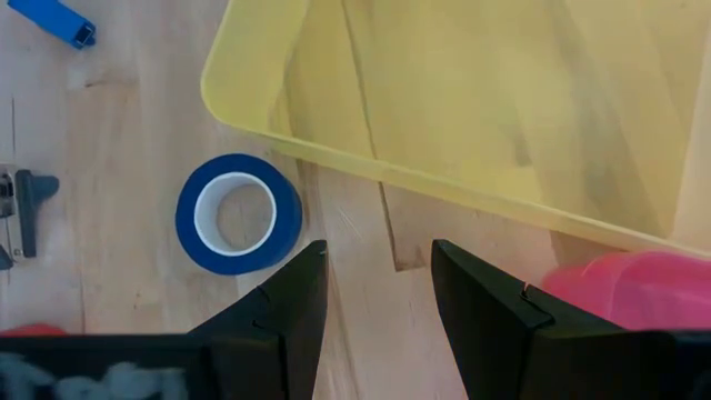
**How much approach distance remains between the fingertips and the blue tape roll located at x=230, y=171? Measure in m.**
0.081 meters ahead.

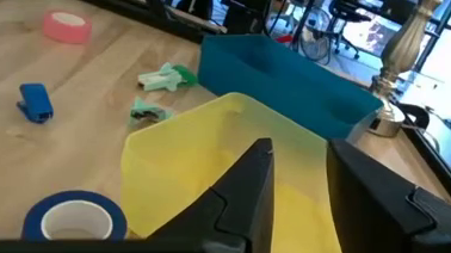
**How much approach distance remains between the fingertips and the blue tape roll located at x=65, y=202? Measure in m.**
0.123 meters ahead.

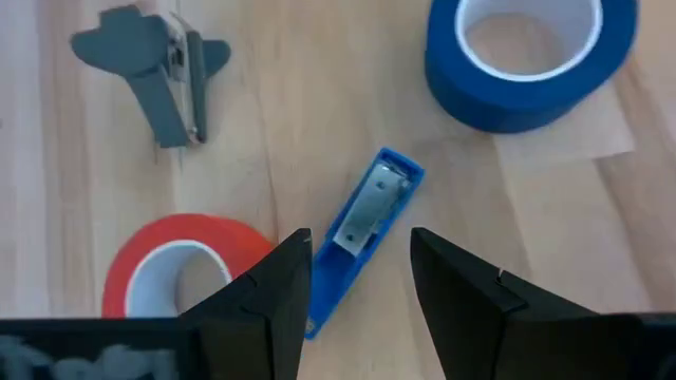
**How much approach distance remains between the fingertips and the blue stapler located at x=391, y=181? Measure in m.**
0.023 meters ahead.

